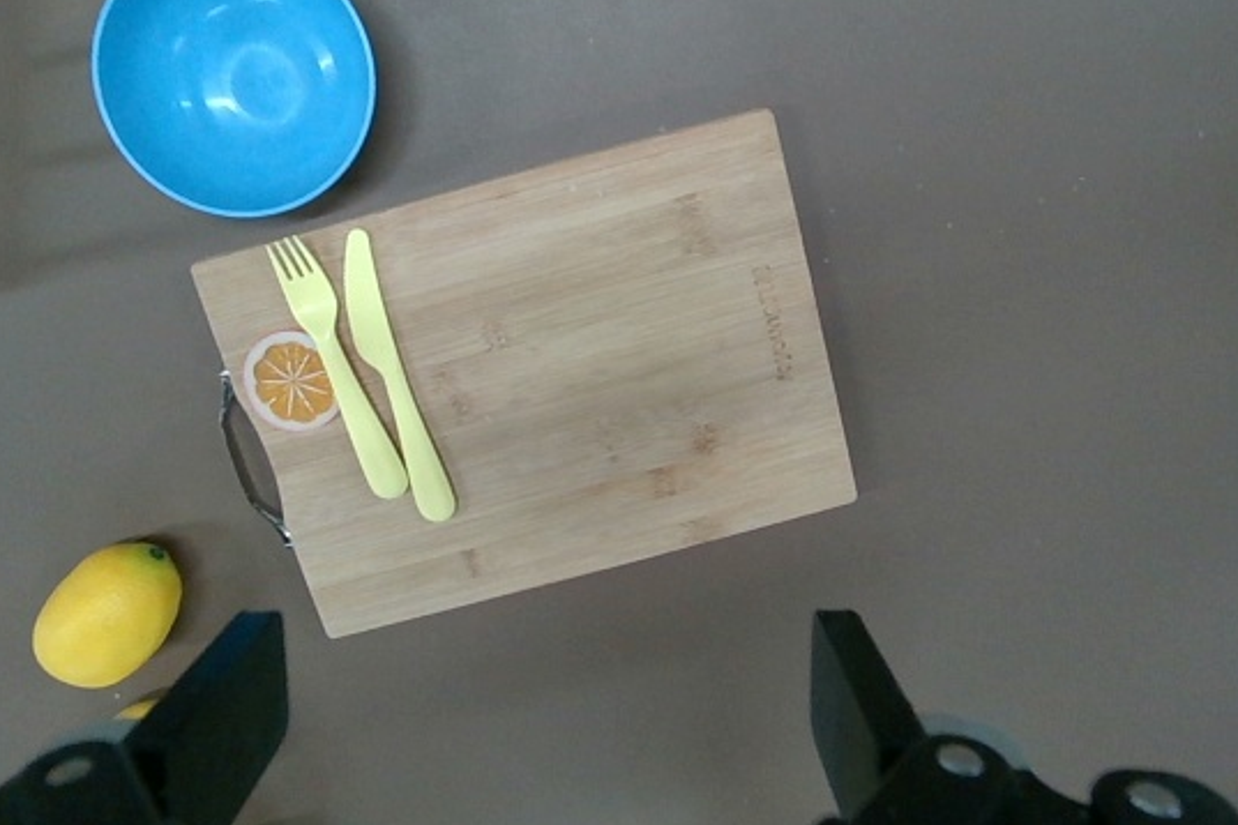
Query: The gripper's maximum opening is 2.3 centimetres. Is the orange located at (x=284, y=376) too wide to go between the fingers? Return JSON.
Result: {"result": true}
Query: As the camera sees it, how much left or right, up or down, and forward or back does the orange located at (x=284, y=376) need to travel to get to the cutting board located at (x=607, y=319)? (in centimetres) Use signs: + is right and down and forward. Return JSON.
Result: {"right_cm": 17.9, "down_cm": -3.2, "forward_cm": 0.5}
